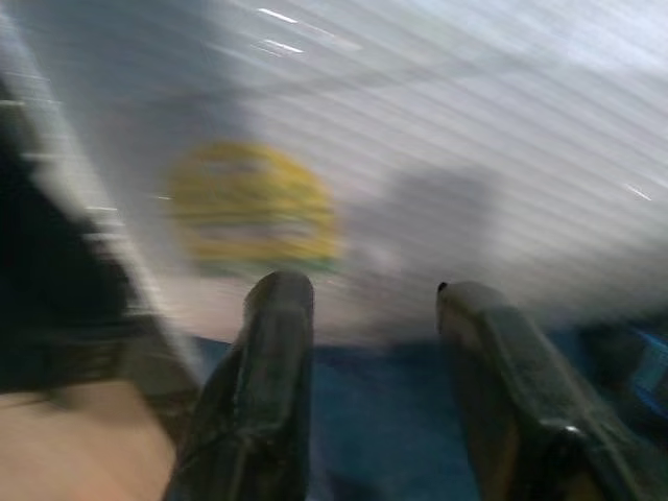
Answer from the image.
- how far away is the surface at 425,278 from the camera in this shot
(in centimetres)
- 22.4 centimetres
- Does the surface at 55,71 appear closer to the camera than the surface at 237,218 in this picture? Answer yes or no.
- yes
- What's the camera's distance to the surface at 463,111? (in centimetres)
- 16.8 centimetres
